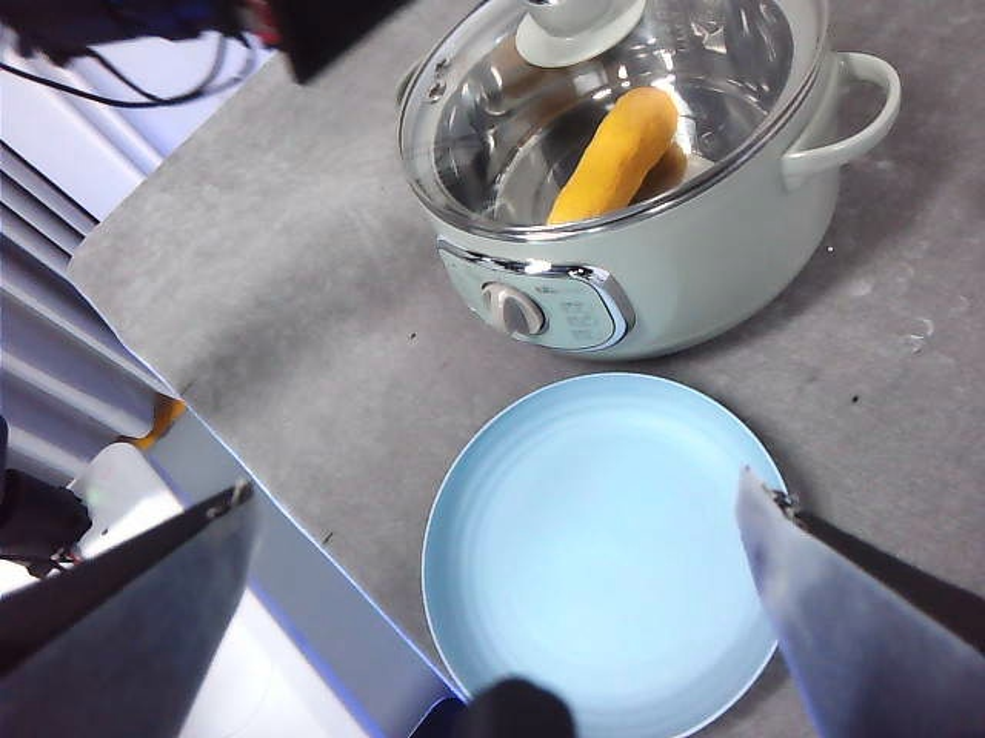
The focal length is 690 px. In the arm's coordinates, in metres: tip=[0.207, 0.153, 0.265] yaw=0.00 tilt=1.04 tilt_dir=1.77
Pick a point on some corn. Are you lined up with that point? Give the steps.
Corn: pixel (616, 154)
Where the gripper would land if lowered vertically: (670, 723)
Gap right in the picture ≈ 0.019 m (measured in the arm's xy plane; from this camera angle, the point appears left of the landing spot)
Gap up in the picture ≈ 0.298 m
Picture right, in the arm's axes = (cos(yaw), sin(yaw)) = (cos(0.00), sin(0.00)) = (1.000, 0.000)
Picture up, in the arm's axes = (-sin(yaw), cos(yaw)) = (0.000, 1.000)
Move = gap right × picture right + gap up × picture up = 0.019 × (1.000, 0.000) + 0.298 × (0.000, 1.000) = (0.019, 0.298) m
New position = tip + move = (0.207, 0.153) + (0.019, 0.298) = (0.226, 0.451) m
Distance to move = √(0.019² + 0.298²) = 0.299 m
Lined up (within 0.02 m)? 0.299 ≥ 0.02, so no
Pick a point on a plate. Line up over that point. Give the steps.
Plate: pixel (601, 554)
Where the gripper would land if lowered vertically: (670, 723)
Gap right in the picture ≈ -0.026 m
Gap up in the picture ≈ 0.084 m
Picture right, in the arm's axes = (cos(yaw), sin(yaw)) = (cos(0.00), sin(0.00)) = (1.000, 0.000)
Picture up, in the arm's axes = (-sin(yaw), cos(yaw)) = (0.000, 1.000)
Move = gap right × picture right + gap up × picture up = -0.026 × (1.000, 0.000) + 0.084 × (0.000, 1.000) = (-0.026, 0.084) m
New position = tip + move = (0.207, 0.153) + (-0.026, 0.084) = (0.181, 0.237) m
Distance to move = √((-0.026)² + 0.084²) = 0.088 m
Lined up before moving (within 0.02 m)? 0.088 ≥ 0.02, so no
